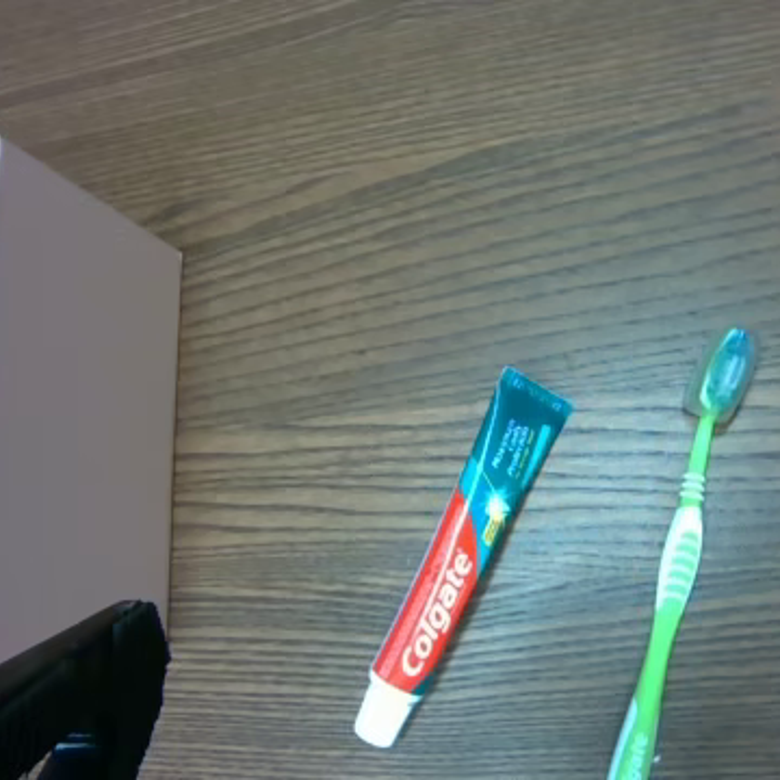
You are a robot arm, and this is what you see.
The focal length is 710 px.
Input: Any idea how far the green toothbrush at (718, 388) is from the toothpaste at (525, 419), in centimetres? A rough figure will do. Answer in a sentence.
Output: Between the green toothbrush at (718, 388) and the toothpaste at (525, 419), the distance is 7 cm.
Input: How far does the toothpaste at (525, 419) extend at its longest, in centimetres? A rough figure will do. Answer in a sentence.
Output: Based on the photo, the length of the toothpaste at (525, 419) is estimated at 14 cm.
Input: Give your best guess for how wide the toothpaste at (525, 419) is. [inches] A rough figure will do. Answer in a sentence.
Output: Width-wise, the toothpaste at (525, 419) comes in at 1 in.
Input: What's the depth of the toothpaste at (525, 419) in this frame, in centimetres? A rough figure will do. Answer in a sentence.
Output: Along the camera's viewing axis, the toothpaste at (525, 419) is 27 cm out.
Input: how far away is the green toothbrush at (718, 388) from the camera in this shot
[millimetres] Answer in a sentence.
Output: The green toothbrush at (718, 388) has a depth from the camera of 253 mm.
